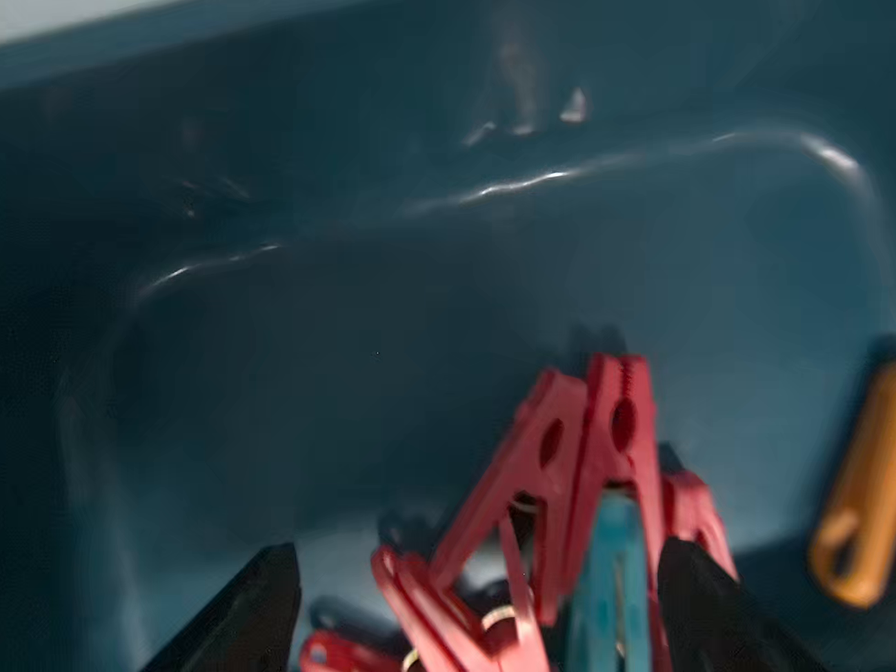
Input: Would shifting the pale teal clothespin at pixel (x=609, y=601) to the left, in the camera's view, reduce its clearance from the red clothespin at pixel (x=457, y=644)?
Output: yes
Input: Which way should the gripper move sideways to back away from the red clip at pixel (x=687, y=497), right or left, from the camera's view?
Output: left
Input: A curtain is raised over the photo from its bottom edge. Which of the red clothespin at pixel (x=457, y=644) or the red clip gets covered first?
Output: the red clothespin
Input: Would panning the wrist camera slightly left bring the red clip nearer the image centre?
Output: no
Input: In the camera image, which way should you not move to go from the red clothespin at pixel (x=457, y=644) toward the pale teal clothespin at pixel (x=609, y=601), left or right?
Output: left
